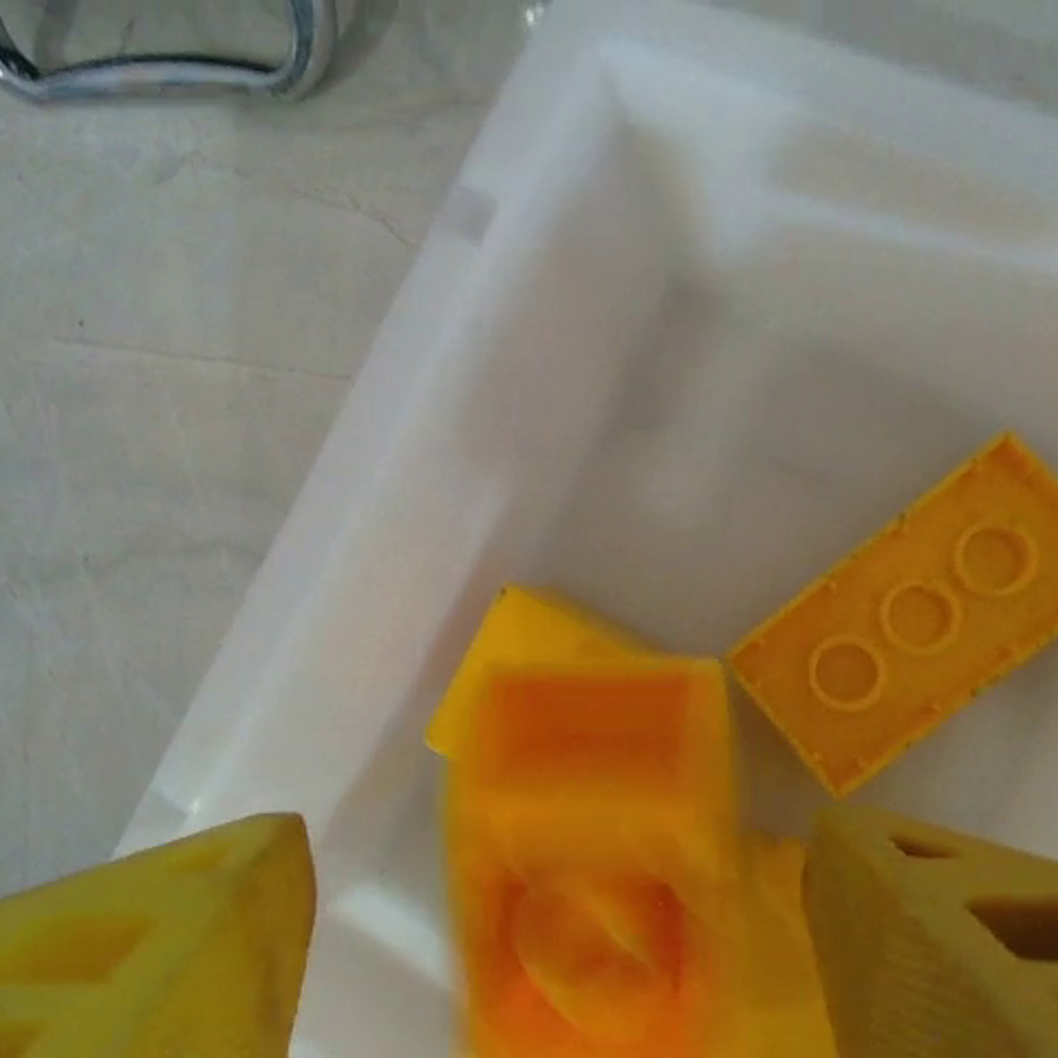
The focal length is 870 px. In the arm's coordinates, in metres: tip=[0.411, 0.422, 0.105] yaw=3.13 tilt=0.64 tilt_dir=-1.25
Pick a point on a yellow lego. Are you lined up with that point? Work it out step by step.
Yellow lego: at (997, 560)
Going straight down, the gripper lands at: (652, 765)
Error right in the image ≈ 0.062 m
Error up in the image ≈ 0.038 m
Image right, in the arm's axes = (cos(yaw), sin(yaw)) = (cos(3.13), sin(3.13)) = (-1.000, 0.012)
Image up, in the arm's axes = (-sin(yaw), cos(yaw)) = (-0.012, -1.000)
Move = error right × image right + error up × image up = 0.062 × (-1.000, 0.012) + 0.038 × (-0.012, -1.000) = (-0.062, -0.037) m
Goal = tip + move = (0.411, 0.422) + (-0.062, -0.037) = (0.349, 0.385) m
Distance to move = √((-0.062)² + (-0.037)²) = 0.072 m
Lined up (within 0.02 m)? 0.072 ≥ 0.02, so no
